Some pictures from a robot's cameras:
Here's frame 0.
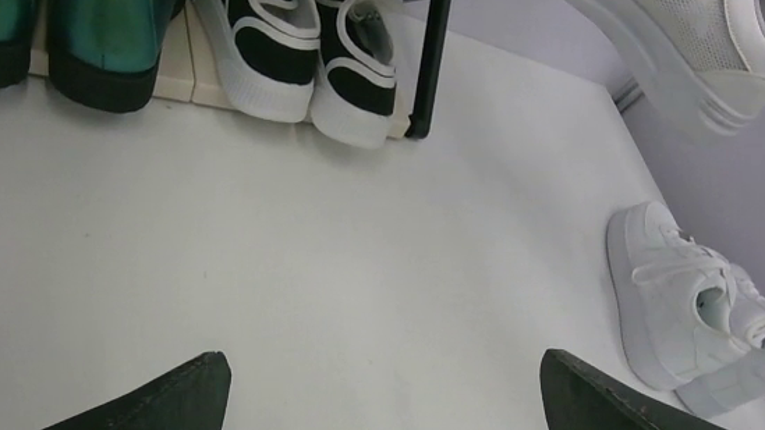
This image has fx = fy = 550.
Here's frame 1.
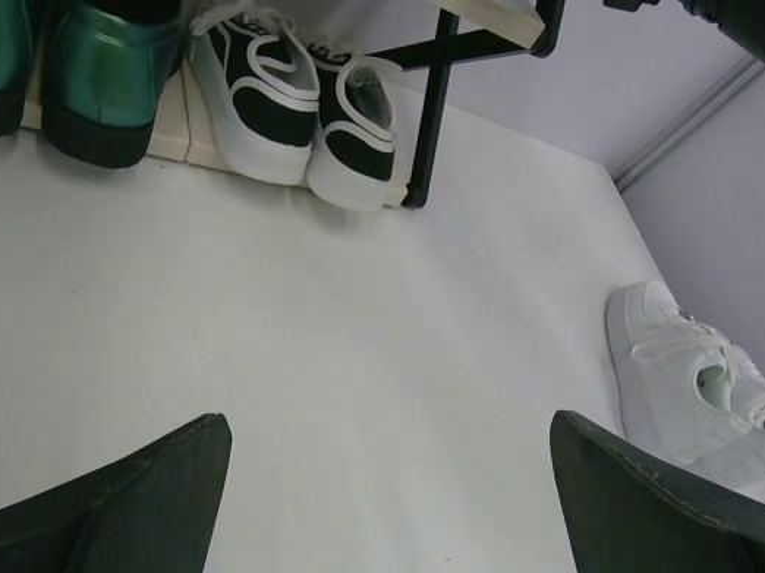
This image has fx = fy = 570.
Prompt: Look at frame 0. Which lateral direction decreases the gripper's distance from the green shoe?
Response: Left

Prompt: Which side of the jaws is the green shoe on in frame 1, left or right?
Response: Left

